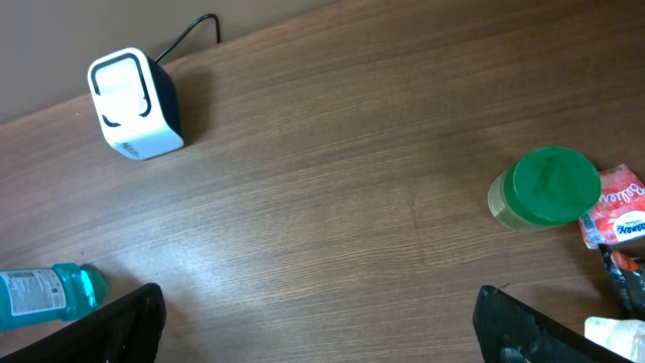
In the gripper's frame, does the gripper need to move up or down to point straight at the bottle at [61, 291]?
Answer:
down
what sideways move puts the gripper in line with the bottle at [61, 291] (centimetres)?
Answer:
left 31.4
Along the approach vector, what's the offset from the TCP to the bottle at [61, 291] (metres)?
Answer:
0.227
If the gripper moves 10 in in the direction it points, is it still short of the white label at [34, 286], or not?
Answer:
No
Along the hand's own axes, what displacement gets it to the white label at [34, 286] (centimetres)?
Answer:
left 32.5, down 19.1 and forward 21.0
